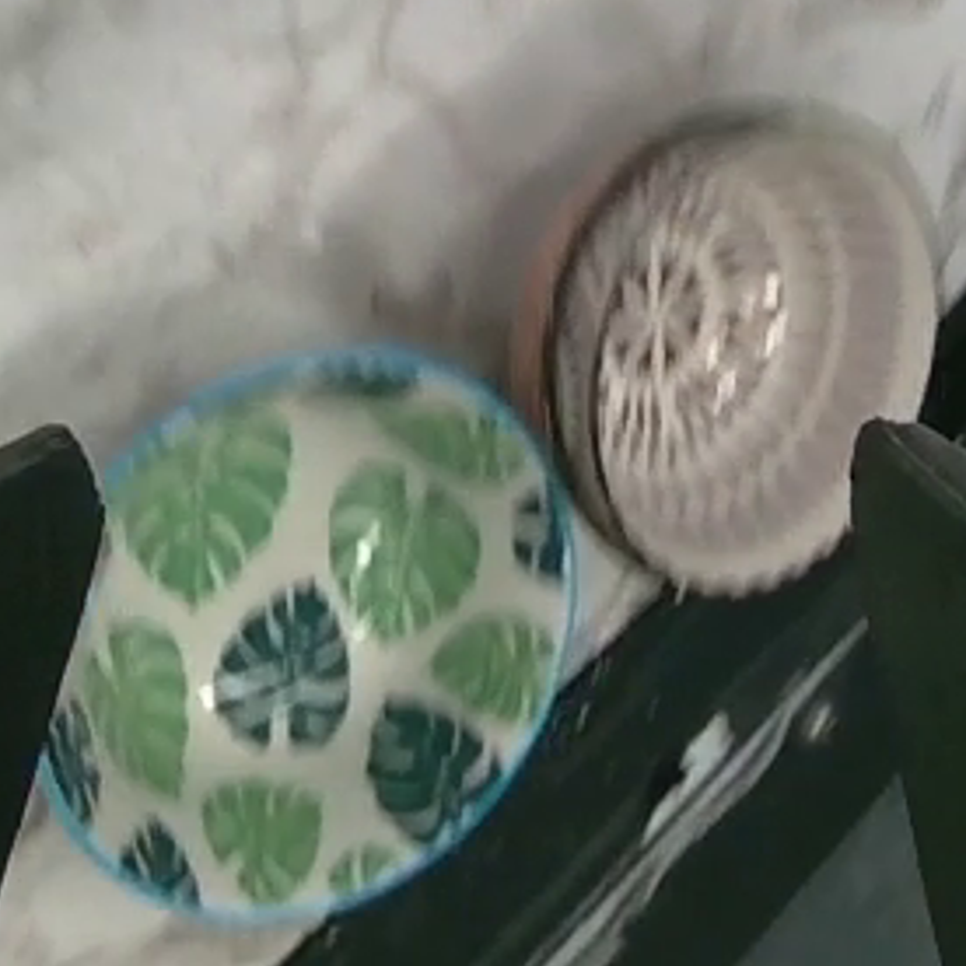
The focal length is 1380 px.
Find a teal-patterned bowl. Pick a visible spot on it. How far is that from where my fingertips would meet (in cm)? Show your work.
Where the fingertips would meet: pixel (471, 455), depth ≈ 14.9 cm
Teal-patterned bowl: pixel (327, 624), depth ≈ 33.4 cm
Ahead = object depth − fingertip depth = 33.4 − 14.9 = 18.5 cm
Right of the fingertips ≈ -4.4 cm
Down from the fingertips ≈ 6.4 cm
Straight-line distance = √(ahead² + right² + down²) = √(18.5² + (-4.4)² + 6.4²) = 20.1 cm
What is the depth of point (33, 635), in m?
0.129
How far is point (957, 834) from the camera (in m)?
0.114
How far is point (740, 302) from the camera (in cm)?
37.0
